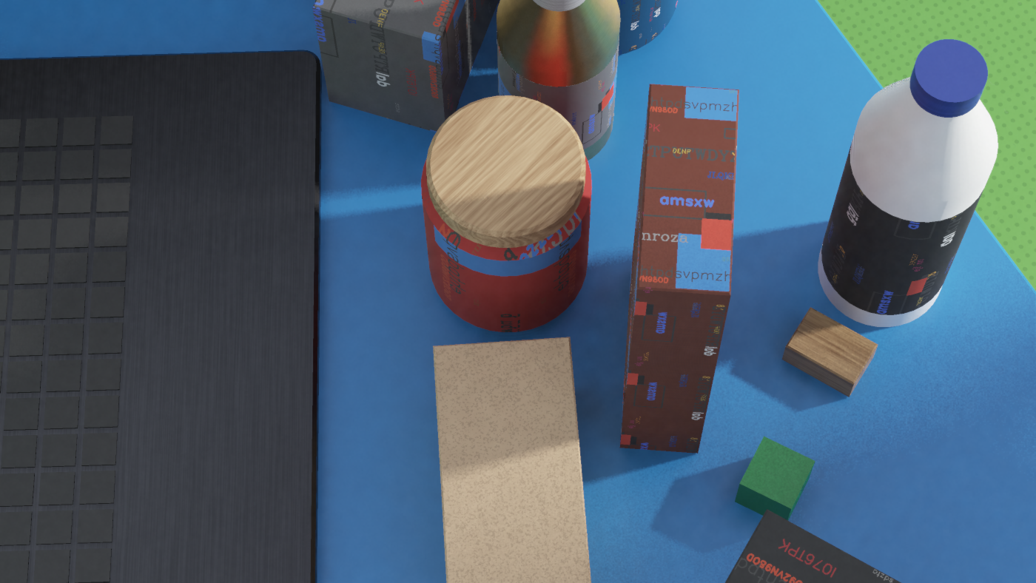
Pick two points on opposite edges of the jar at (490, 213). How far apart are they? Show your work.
Real size ≈ 7.6 cm
Endpoints: (423, 213), (590, 213)
Size in the image = 590 − 423 = 167 px
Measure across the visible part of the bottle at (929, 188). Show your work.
Real size ≈ 6.0 cm
Endpoints: (847, 158), (976, 206)
Size in the image = √((976 − 847)² + (206 − 158)²) = 138 px
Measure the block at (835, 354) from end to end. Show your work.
Real size ≈ 3.8 cm
Endpoints: (795, 332), (864, 371)
Size in the image = √((864 − 795)² + (371 − 332)²) = 79 px
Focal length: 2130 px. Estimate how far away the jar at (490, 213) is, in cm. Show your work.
Distance from the camera = focal length × real size ÷ size in the image = 2130 × 7.6 ÷ 167 = 96.9 cm
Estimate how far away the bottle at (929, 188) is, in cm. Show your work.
Distance from the camera = focal length × real size ÷ size in the image = 2130 × 6.0 ÷ 138 = 92.6 cm
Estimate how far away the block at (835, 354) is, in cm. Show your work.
Distance from the camera = focal length × real size ÷ size in the image = 2130 × 3.8 ÷ 79 = 102.5 cm
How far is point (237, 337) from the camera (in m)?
1.03
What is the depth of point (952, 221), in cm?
94.1
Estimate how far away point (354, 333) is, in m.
1.04
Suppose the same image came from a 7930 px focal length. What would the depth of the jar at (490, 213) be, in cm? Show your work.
Distance from the camera = focal length × real size ÷ size in the image = 7930 × 7.6 ÷ 167 = 360.9 cm
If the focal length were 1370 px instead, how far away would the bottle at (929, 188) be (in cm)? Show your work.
Distance from the camera = focal length × real size ÷ size in the image = 1370 × 6.0 ÷ 138 = 59.6 cm
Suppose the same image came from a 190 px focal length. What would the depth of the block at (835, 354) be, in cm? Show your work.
Distance from the camera = focal length × real size ÷ size in the image = 190 × 3.8 ÷ 79 = 9.1 cm
